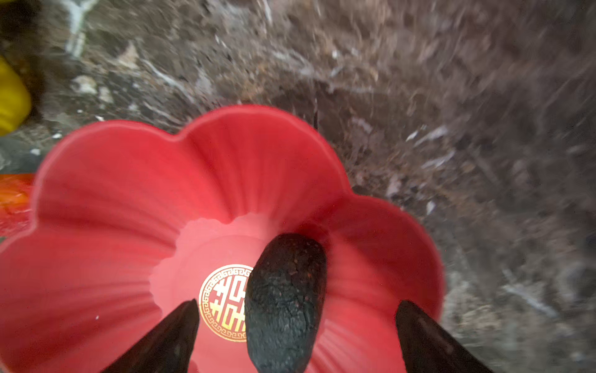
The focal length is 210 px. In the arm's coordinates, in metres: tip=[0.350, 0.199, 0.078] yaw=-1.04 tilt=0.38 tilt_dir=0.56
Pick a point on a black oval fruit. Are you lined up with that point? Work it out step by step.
Black oval fruit: pixel (286, 300)
Going straight down, the gripper lands at: (296, 294)
Error right in the picture ≈ -0.006 m
Error up in the picture ≈ -0.002 m
Picture right, in the arm's axes = (cos(yaw), sin(yaw)) = (cos(-1.04), sin(-1.04)) = (0.506, -0.862)
Picture up, in the arm's axes = (-sin(yaw), cos(yaw)) = (0.862, 0.506)
Move = error right · picture right + error up · picture up = -0.006 · (0.506, -0.862) + (-0.002) · (0.862, 0.506) = (-0.005, 0.004) m
Target = tip + move = (0.350, 0.199) + (-0.005, 0.004) = (0.345, 0.203) m
Length of the move = √((-0.005)² + 0.004²) = 0.006 m
Lined up (within 0.02 m)? 0.006 < 0.02, so yes
